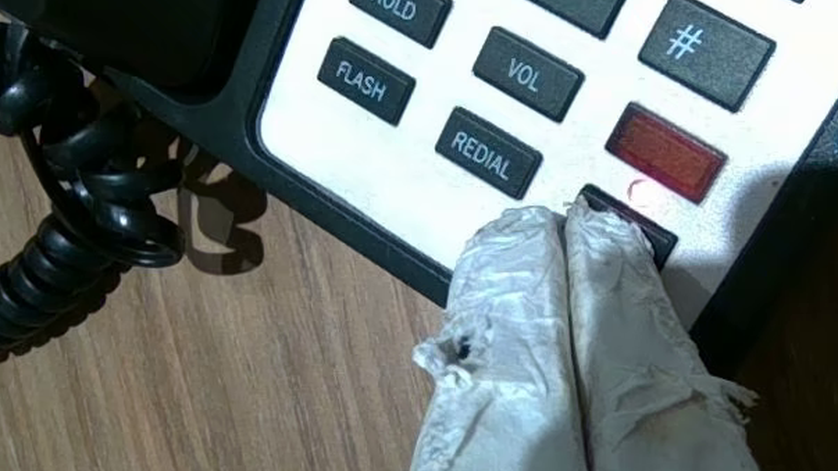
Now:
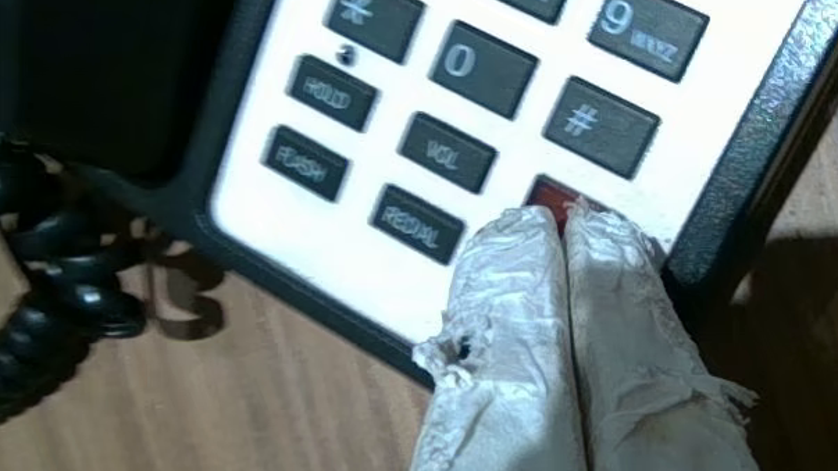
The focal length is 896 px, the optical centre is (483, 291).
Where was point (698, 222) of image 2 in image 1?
[812, 164]
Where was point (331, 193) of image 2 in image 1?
[393, 115]
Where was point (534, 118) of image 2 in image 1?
[629, 38]
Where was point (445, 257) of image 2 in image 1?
[517, 192]
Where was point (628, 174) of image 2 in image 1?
[735, 105]
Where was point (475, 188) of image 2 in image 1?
[558, 115]
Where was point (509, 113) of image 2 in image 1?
[601, 31]
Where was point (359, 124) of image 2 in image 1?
[428, 38]
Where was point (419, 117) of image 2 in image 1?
[496, 32]
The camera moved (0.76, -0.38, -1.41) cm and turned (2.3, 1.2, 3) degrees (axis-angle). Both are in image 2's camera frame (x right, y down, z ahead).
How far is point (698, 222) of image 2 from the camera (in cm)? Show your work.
Match in image 1: (812, 164)
Lens distortion: small
Corrected for the turn = (812, 164) rotated by (-2.3, -1.2, -3) degrees = (783, 185)
Parallax in x = 783 - 698 = 85 px
Pixels from centre = 783 - 483 = 300 px
Depth = (focal length × move right - pixels from centre × move ahead) / parallax = (896 × 0.76 - 300 × (-1.41)) / 85 = (680.96 - (-423)) / 85 = 1103.96 / 85 = 13.0 cm
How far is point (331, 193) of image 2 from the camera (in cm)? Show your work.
Match in image 1: (393, 115)
Lens distortion: small
Corrected for the turn = (393, 115) rotated by (-2.3, -1.2, -3) degrees = (367, 157)
Parallax in x = 367 - 331 = 36 px
Pixels from centre = 367 - 483 = -116 px
Depth = (focal length × move right - pixels from centre × move ahead) / parallax = (896 × 0.76 - (-116) × (-1.41)) / 36 = (680.96 - 163.56) / 36 = 517.4 / 36 = 14.4 cm
